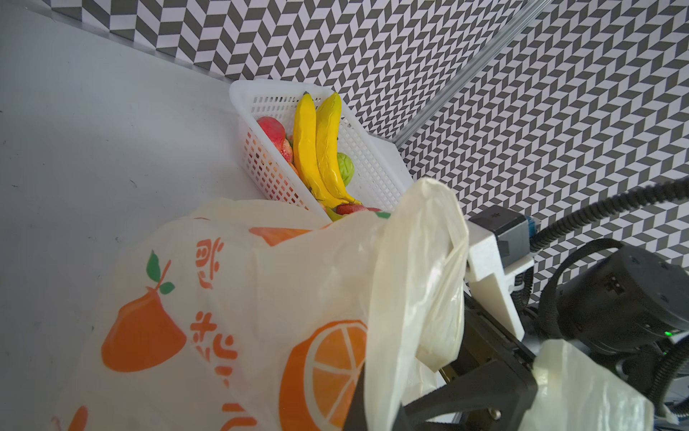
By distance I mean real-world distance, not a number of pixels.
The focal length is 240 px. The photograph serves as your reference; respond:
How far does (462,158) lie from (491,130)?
11.0 centimetres

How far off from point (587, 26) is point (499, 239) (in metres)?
0.81

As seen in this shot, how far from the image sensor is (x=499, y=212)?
0.17 m

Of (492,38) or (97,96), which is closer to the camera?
(97,96)

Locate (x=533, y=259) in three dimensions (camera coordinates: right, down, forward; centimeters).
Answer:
(11.3, 1.5, 16.9)

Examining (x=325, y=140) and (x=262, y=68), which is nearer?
(x=325, y=140)

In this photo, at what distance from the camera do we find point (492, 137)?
0.75 meters

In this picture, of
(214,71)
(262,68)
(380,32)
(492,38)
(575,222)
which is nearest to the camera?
(575,222)

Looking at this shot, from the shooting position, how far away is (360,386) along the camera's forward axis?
0.251ft

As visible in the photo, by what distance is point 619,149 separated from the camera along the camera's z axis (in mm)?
594

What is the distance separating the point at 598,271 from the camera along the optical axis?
18.4 centimetres

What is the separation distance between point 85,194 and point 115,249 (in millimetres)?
61

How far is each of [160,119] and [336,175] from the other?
257 mm

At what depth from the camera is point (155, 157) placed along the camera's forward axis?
0.30 m

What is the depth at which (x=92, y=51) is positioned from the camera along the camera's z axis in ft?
1.01

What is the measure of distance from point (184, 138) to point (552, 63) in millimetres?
866

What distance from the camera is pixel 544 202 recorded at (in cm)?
69.9

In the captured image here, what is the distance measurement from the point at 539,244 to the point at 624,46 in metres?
0.76

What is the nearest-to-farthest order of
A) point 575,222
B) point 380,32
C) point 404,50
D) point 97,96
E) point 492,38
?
point 575,222 → point 97,96 → point 380,32 → point 404,50 → point 492,38

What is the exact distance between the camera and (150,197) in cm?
28.2

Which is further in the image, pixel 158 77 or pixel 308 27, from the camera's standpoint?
pixel 308 27

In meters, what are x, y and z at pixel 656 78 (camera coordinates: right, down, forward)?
(0.645, -0.340, 0.547)

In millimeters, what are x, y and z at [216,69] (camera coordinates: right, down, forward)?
(-287, -289, 448)
